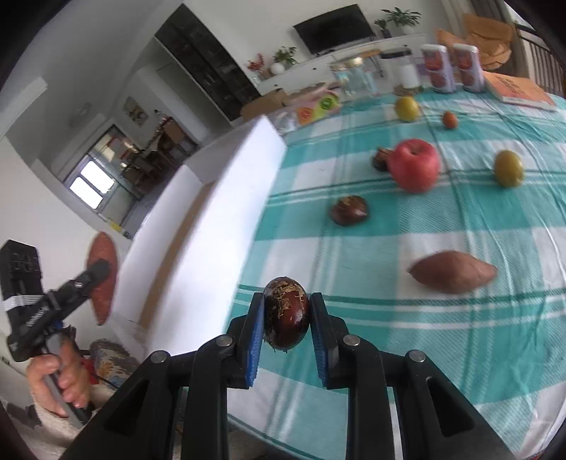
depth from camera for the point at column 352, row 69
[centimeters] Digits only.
36.3
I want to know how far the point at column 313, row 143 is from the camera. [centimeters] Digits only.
42.9
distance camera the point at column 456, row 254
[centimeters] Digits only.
14.5
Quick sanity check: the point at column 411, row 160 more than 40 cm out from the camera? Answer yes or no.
No
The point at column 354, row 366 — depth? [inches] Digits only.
2.5
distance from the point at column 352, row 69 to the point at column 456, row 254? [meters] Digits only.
0.460
